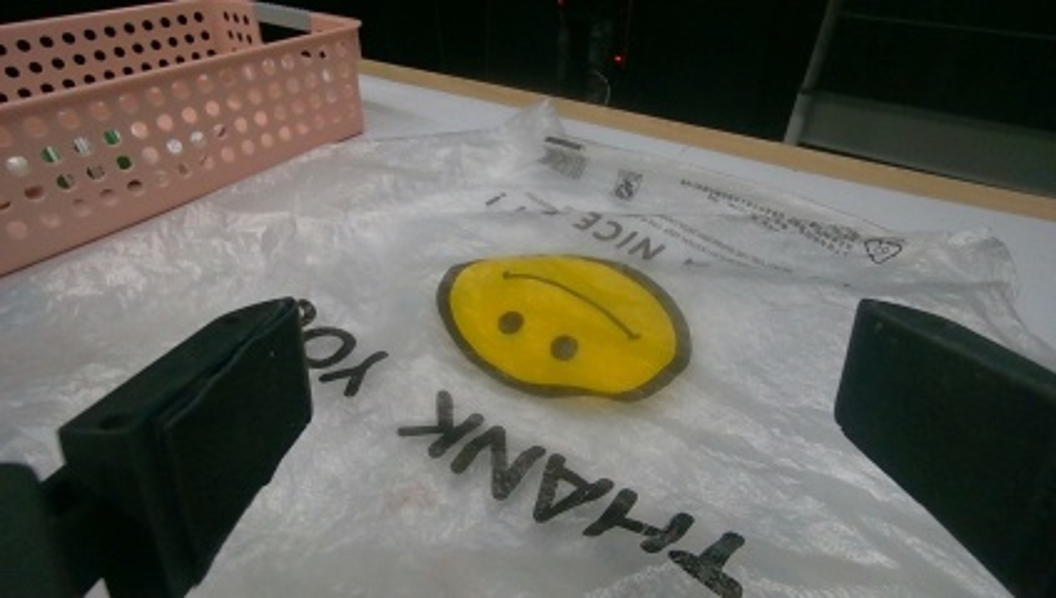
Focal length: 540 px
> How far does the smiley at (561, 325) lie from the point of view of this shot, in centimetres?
24.2
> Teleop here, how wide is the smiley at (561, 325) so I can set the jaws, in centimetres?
11.0
